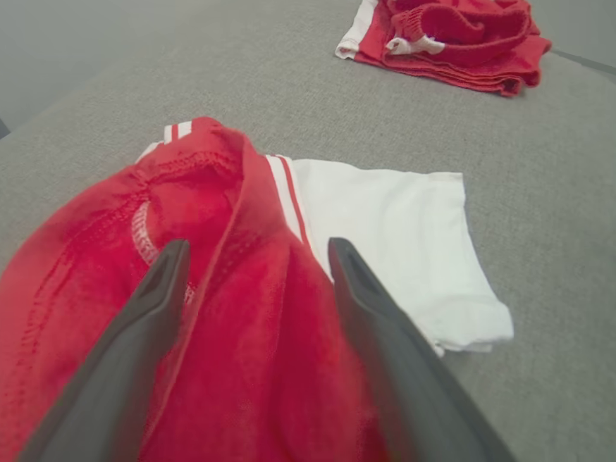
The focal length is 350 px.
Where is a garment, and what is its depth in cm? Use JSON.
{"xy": [433, 31], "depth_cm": 30.1}
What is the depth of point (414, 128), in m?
0.261
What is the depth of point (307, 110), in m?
0.272
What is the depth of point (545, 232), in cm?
21.5
